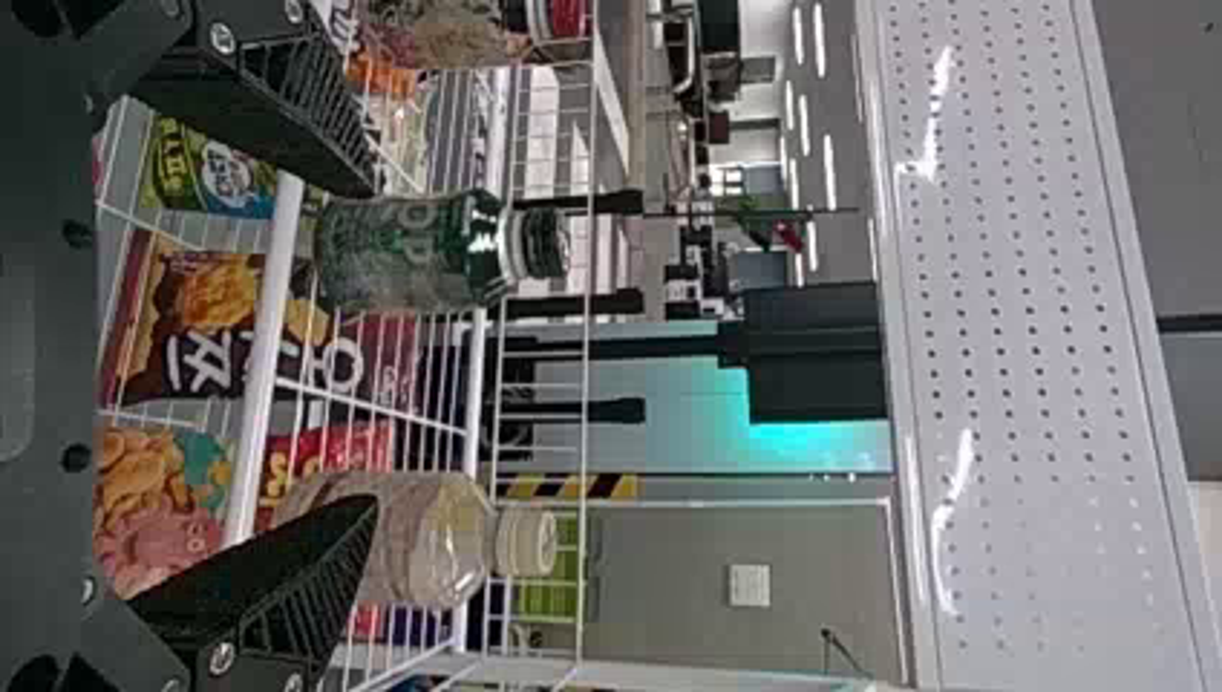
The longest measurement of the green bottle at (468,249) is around 13.3 cm.
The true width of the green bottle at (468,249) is 5.9 cm.
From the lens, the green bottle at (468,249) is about 31.3 cm away.
